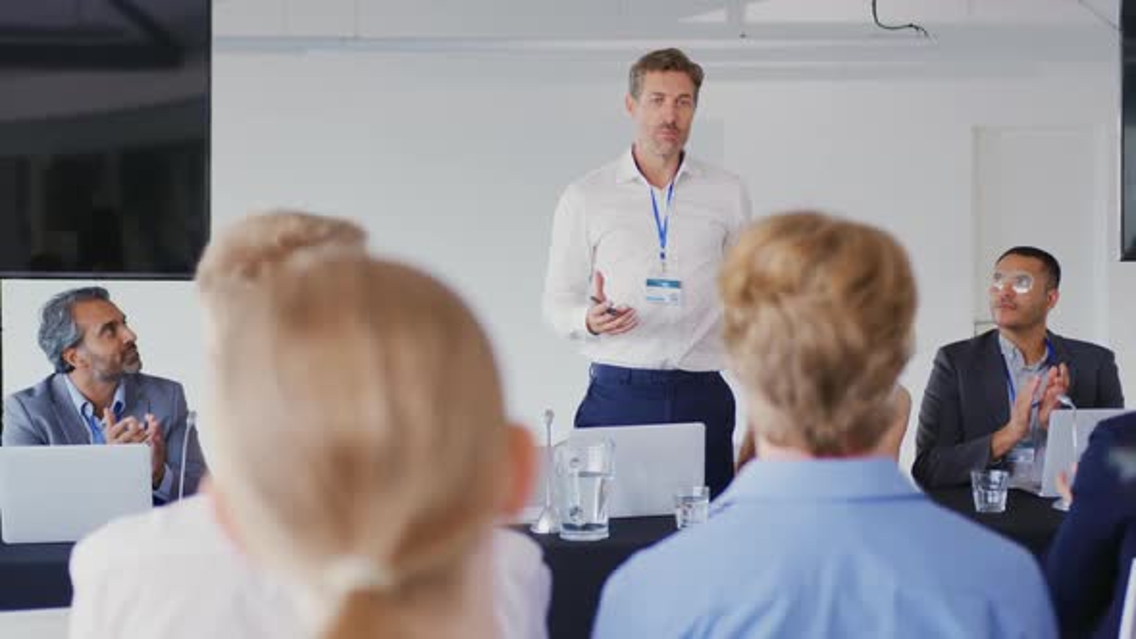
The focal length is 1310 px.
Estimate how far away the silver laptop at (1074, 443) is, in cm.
306.4
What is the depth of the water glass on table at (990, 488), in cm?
297.5
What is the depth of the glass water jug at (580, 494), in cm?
283.6
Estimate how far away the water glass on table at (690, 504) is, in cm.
285.7
